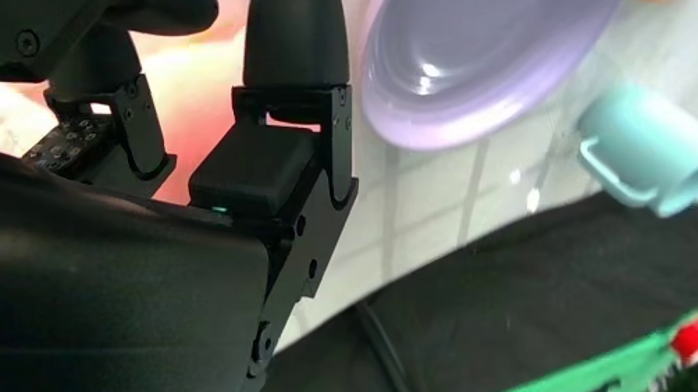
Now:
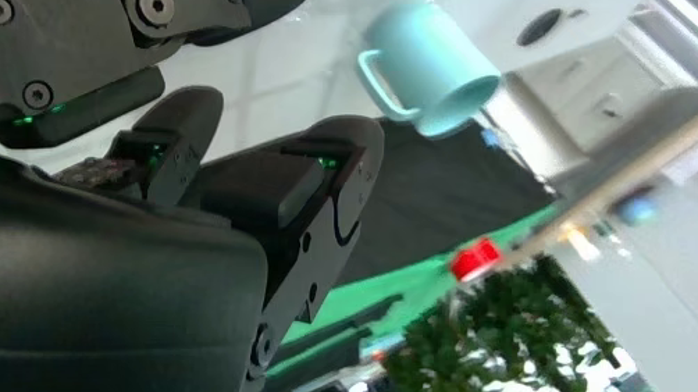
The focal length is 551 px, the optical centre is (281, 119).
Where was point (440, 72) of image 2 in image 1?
[670, 152]
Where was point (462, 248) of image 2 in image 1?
[683, 322]
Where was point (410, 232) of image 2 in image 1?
[620, 309]
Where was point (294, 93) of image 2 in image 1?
[510, 186]
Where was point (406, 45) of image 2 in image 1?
[626, 130]
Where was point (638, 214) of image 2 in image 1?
out of view
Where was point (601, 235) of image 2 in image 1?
out of view
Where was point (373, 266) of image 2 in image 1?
[587, 348]
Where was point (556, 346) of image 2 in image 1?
out of view
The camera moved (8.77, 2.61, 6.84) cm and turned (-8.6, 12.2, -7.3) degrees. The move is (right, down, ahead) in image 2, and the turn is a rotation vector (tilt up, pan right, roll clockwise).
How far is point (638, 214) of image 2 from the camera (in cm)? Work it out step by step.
Match in image 1: out of view, so can't triangulate
Depth ~ 207.2 cm
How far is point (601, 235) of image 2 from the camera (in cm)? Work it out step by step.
Match in image 1: out of view, so can't triangulate
Depth ~ 224.4 cm
